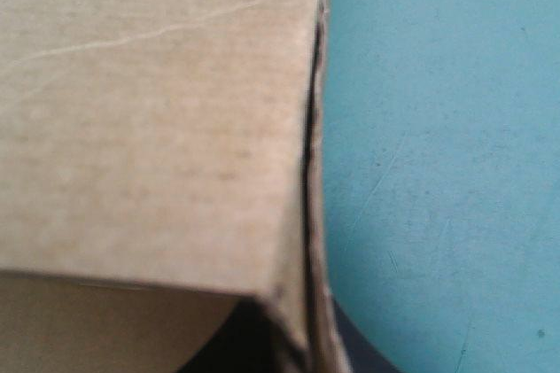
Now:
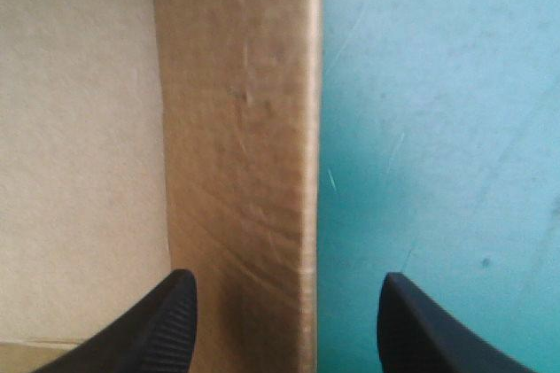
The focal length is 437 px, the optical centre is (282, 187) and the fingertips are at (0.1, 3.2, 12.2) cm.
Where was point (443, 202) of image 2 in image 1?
[491, 276]
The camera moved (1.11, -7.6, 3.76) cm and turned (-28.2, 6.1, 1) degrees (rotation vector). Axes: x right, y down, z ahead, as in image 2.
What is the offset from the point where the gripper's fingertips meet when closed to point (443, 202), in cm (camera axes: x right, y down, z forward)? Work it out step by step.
In image 1: (491, 276)
Lens distortion: small
With the camera's turn undone = (491, 276) rotated by (28.2, -6.1, -1) degrees = (440, 53)
Parallax in y = 53 - 202 = -149 px
Pixels from centre = 53 - 187 = -134 px
Depth = (focal length * move down - pixels from centre * move ahead) / parallax = (437 * (-7.6) - (-134) * 3.76) / (-149) = (-3321.2 - (-503.84)) / (-149) = -2817.36 / (-149) = 18.9 cm
Right of the camera = (x - centre x) * depth / focal length = (443 - 282) * 18.9 / 437 = 7.0 cm
Down from the camera = (y - centre y) * depth / focal length = (202 - 187) * 18.9 / 437 = 0.6 cm
Offset = (right, down, depth) - fingertips = (7.0, 0.6, 18.9) - (0.1, 3.2, 12.2) = (6.9, -2.6, 6.7) cm
Is that point where the fingertips would close? no
